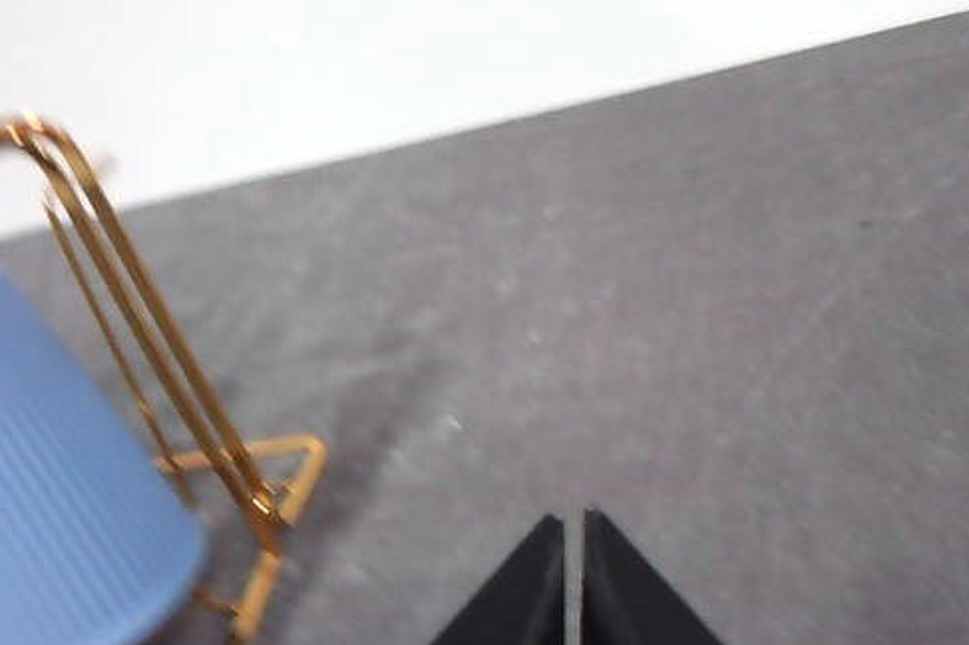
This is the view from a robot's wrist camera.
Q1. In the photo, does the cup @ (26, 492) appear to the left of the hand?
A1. Yes.

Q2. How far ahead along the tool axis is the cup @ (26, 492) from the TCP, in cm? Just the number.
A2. 10.9

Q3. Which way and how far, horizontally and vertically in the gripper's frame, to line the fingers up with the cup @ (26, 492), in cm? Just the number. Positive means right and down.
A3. -14.8, 5.8

